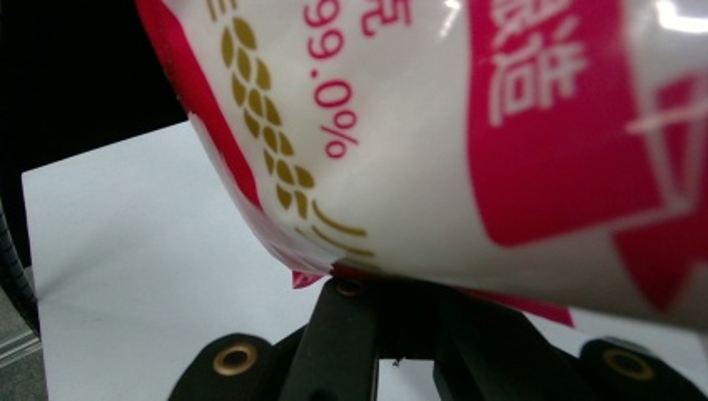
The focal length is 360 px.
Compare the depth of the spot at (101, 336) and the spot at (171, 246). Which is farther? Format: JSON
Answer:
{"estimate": "spot at (171, 246)"}
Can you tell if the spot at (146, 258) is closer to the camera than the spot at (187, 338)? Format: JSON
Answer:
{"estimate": false}
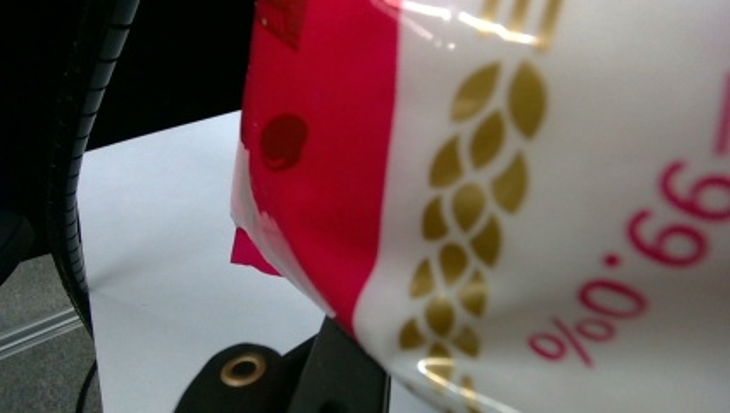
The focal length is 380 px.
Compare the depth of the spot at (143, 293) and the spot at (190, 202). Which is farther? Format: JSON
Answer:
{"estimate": "spot at (190, 202)"}
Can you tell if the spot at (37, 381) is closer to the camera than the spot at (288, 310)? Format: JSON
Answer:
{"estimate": false}
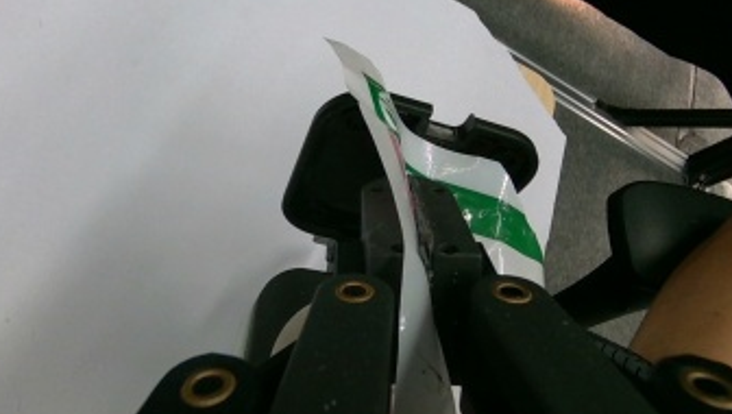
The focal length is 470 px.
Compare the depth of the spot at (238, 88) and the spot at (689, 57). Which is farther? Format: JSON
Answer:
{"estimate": "spot at (689, 57)"}
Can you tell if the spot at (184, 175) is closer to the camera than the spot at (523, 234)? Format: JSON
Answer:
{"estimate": false}
